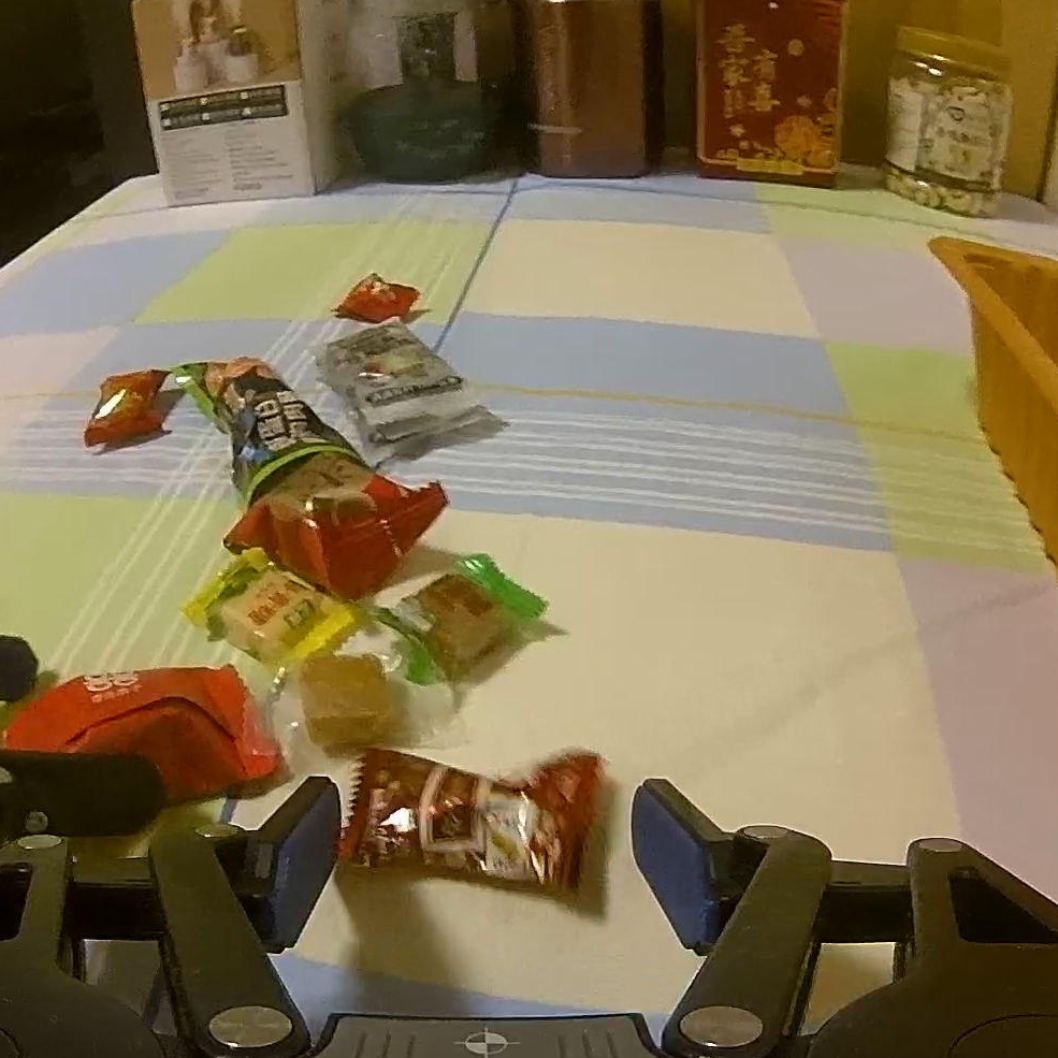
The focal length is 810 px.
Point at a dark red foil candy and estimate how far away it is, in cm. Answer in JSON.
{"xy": [477, 816], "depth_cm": 15.8}
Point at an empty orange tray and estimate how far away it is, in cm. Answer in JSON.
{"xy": [1057, 462], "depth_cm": 19.0}
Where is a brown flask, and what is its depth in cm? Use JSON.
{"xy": [584, 54], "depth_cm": 45.6}
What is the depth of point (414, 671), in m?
0.197
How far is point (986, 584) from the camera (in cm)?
21.1
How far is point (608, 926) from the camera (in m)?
0.152
